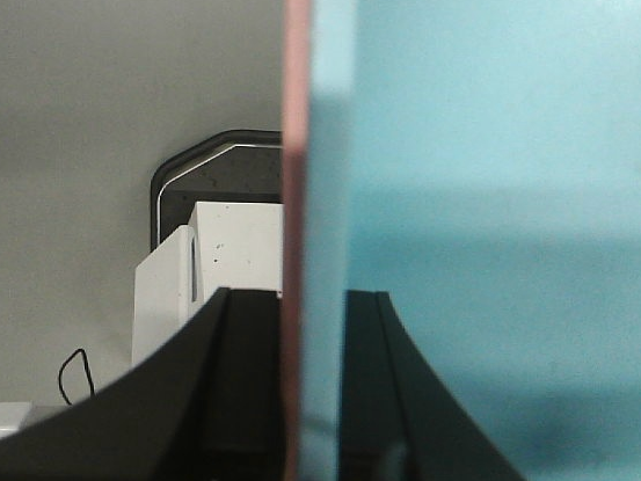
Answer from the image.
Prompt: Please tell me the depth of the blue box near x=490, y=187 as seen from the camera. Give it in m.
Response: Approximately 0.165 m.

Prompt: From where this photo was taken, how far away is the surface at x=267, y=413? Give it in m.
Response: Approximately 0.084 m.

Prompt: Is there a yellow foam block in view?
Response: No.

